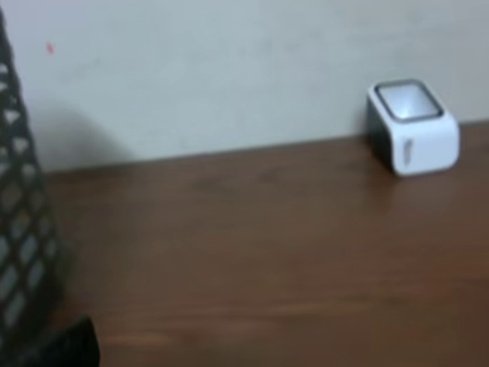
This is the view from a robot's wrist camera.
<question>In this image, how far are the gripper's fingertips from the white barcode scanner?</question>
<answer>About 442 millimeters straight-line.</answer>
